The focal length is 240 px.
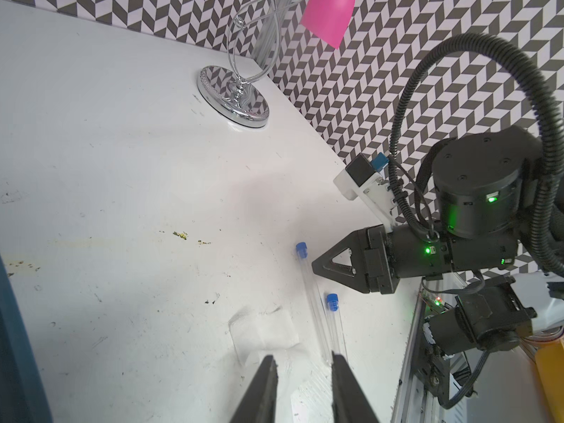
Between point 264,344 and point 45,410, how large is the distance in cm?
16.5

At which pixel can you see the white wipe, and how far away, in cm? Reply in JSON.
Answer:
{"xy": [264, 332], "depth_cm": 25.5}

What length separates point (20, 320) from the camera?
0.558 feet

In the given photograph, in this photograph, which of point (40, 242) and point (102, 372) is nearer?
point (102, 372)

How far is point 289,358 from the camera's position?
253 mm

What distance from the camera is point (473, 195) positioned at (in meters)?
0.175

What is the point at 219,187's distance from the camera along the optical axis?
0.347 meters

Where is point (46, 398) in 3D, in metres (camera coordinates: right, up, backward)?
(-0.152, -0.113, -0.152)

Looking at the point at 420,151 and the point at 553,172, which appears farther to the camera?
the point at 420,151

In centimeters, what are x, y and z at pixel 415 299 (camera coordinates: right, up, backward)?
(26.5, -16.4, -45.1)

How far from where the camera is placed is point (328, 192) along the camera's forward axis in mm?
511

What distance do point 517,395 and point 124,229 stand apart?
0.731 meters

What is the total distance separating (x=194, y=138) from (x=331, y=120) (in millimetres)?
441

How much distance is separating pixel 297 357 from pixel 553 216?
259mm

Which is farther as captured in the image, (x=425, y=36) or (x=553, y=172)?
(x=425, y=36)

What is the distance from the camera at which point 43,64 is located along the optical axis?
31.4 centimetres

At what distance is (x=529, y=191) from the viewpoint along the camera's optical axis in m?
0.169

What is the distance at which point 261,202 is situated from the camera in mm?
379
